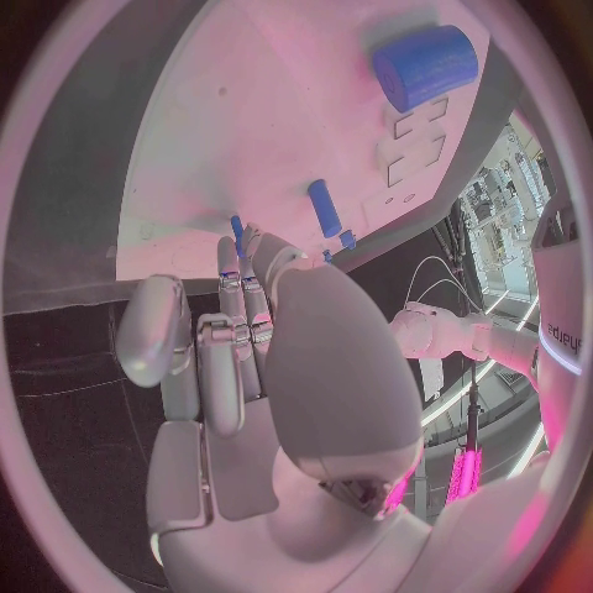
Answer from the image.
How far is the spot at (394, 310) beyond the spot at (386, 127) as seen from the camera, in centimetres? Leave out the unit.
59.4
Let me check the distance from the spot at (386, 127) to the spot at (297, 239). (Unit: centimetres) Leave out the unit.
16.4
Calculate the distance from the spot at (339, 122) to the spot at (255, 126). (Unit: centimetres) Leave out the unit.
5.8
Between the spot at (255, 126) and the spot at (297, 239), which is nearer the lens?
spot at (255, 126)
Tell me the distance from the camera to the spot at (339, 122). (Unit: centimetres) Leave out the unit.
9.0
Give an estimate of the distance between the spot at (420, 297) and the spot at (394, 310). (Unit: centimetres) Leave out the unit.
13.5
